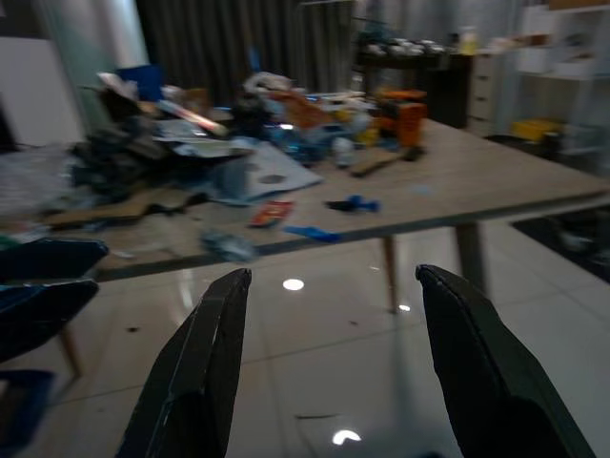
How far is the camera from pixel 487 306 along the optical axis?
0.279ft

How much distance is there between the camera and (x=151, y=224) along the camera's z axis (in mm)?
509

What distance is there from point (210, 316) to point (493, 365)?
58 millimetres

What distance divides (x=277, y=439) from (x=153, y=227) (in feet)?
2.419

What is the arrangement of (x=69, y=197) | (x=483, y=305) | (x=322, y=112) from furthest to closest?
1. (x=322, y=112)
2. (x=69, y=197)
3. (x=483, y=305)

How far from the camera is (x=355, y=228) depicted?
445mm

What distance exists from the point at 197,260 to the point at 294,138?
1.364 ft

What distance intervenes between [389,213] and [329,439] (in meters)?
0.740

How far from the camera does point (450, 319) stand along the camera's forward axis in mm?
89

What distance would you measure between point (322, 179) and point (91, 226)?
33.4 centimetres

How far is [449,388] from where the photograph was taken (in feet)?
0.286

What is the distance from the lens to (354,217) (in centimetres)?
47.5

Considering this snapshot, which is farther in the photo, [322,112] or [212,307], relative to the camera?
[322,112]

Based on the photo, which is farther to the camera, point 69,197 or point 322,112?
point 322,112

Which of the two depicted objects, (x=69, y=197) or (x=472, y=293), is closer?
(x=472, y=293)

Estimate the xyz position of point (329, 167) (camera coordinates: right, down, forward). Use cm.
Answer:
(4.5, -9.9, 67.6)

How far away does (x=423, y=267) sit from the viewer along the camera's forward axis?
11.9cm

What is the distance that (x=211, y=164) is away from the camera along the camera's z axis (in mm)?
660

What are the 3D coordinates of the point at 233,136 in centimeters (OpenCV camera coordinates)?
(-14.0, -17.6, 78.3)

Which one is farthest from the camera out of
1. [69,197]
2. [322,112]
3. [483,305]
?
[322,112]

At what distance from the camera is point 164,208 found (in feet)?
1.798

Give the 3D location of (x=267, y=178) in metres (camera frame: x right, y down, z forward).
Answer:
(-0.057, -0.072, 0.616)

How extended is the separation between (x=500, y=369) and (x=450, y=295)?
0.074ft
